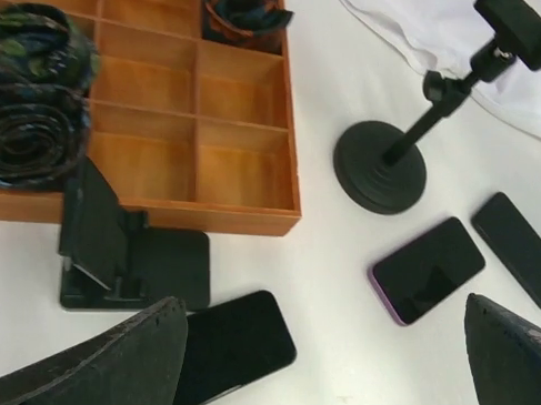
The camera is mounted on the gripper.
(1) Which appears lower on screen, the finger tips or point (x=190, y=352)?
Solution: Point (x=190, y=352)
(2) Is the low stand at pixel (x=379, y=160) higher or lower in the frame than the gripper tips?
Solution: Higher
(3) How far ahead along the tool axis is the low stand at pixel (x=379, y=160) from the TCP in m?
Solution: 0.319 m
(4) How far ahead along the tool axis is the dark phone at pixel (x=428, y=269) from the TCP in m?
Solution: 0.223 m
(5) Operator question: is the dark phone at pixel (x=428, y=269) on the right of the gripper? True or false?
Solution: True
